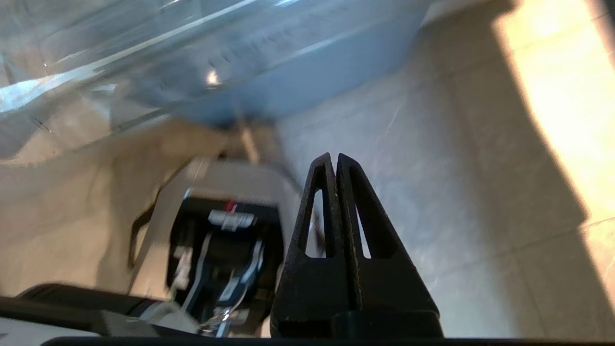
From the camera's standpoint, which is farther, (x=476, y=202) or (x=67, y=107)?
(x=476, y=202)

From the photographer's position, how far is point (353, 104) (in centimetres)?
106.7

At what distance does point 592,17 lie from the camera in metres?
1.00

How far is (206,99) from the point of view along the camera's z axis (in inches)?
27.32

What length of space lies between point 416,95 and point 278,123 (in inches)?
18.70

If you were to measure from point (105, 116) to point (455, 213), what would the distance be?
1047mm

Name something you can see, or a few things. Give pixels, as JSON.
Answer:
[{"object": "drawer", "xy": [144, 53]}]

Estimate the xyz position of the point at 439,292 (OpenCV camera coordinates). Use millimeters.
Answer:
(425, 384, 1023)

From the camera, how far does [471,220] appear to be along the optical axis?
1.01 metres

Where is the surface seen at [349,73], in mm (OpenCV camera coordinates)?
(114, -293, 893)

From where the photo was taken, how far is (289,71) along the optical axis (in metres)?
0.72

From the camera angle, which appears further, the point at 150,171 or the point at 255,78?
the point at 150,171

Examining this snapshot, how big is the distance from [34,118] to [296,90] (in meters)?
0.60

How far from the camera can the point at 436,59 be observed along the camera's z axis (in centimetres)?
104.0

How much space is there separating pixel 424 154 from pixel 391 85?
256 mm

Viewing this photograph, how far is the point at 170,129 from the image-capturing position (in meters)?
1.10

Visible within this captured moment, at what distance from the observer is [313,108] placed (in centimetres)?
107.6
